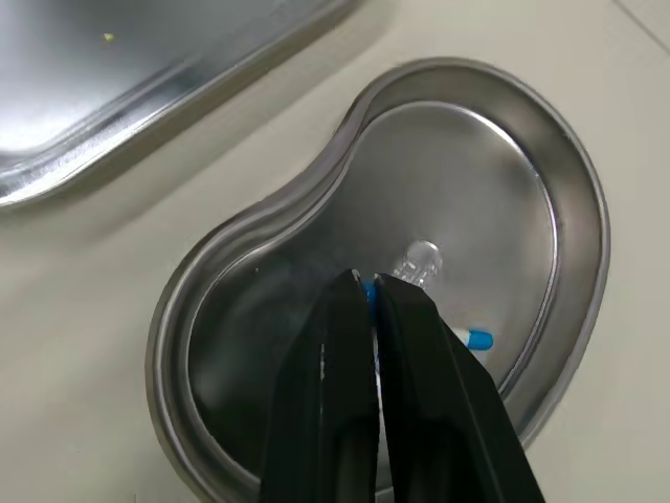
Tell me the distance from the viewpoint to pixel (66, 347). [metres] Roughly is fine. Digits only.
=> 0.12
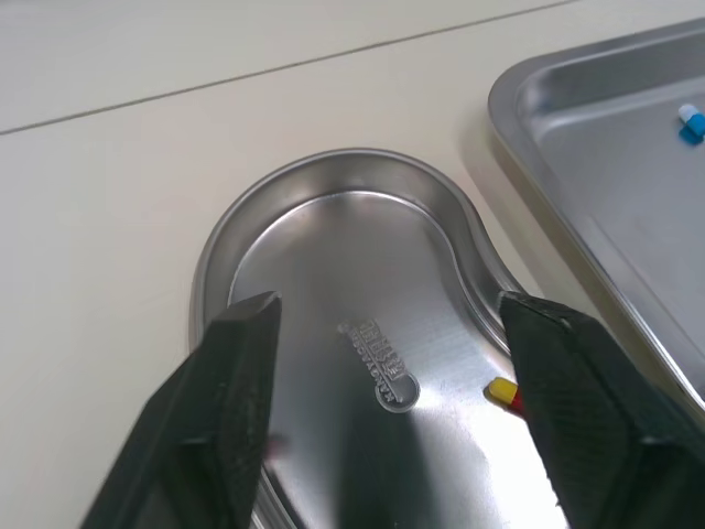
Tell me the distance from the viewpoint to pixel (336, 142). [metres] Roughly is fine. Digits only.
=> 0.22
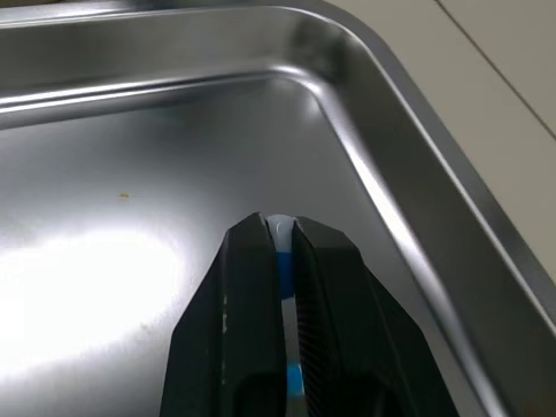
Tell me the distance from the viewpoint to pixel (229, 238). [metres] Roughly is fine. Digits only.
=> 0.09
